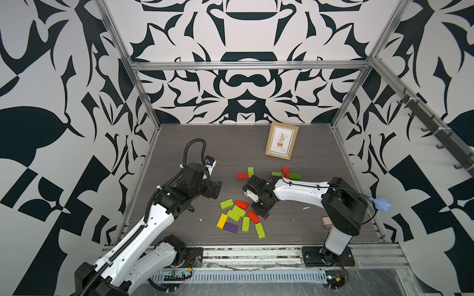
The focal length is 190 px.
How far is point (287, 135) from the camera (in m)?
1.018
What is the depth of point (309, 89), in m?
1.076
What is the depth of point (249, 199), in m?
0.825
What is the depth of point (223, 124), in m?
1.267
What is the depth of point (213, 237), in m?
0.809
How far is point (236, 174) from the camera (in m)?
0.962
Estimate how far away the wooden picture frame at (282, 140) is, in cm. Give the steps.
Endpoints: (278, 157), (285, 124)
Actual span: about 18.8 cm
Span in the image = sqrt((285 - 278)^2 + (157 - 124)^2) = 34 px
Distance from the camera = focal length * actual span / span in the image = 190 * 18.8 / 34 = 105.1 cm
